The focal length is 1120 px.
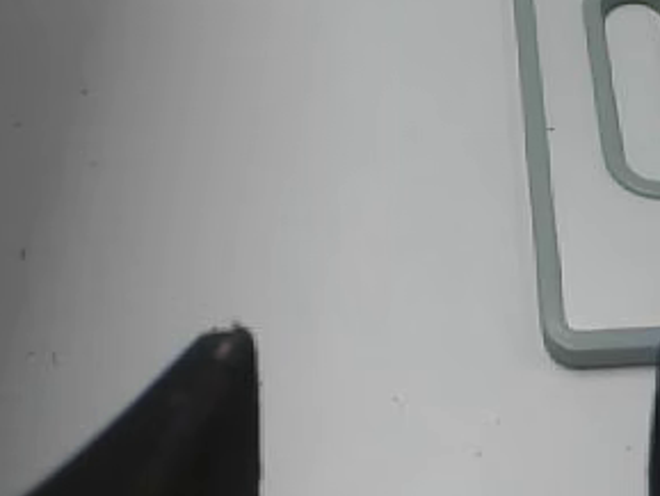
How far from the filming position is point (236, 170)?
0.42 metres

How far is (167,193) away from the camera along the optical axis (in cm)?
42.1

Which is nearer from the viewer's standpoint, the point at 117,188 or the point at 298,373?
the point at 298,373

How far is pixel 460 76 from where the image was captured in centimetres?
43.0

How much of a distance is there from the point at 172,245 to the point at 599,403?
0.16 m

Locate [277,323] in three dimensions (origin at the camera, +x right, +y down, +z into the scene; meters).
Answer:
(-0.017, 0.025, 0.385)

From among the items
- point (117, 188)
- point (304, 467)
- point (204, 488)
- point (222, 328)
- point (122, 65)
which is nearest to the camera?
point (204, 488)

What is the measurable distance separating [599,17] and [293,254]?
0.15 metres

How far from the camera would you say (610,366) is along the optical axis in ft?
1.17

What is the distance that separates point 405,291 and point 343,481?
0.07 meters

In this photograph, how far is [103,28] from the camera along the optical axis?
0.47 metres

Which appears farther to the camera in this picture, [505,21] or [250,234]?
[505,21]

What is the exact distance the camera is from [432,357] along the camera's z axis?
0.37 meters

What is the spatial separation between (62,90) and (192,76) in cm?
5.2

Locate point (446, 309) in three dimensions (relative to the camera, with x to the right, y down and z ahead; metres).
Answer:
(0.039, 0.021, 0.378)

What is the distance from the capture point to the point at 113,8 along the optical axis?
0.48 metres

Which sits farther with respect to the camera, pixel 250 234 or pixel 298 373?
pixel 250 234

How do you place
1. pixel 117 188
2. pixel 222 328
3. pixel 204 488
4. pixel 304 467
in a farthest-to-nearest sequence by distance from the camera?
pixel 117 188 → pixel 222 328 → pixel 304 467 → pixel 204 488

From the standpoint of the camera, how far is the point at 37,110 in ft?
1.49

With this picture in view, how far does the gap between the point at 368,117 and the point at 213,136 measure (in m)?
0.06

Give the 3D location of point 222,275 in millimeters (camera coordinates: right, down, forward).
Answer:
(-37, 9, 399)

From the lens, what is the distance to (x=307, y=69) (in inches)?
17.47

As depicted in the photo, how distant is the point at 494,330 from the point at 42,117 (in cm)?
20.0
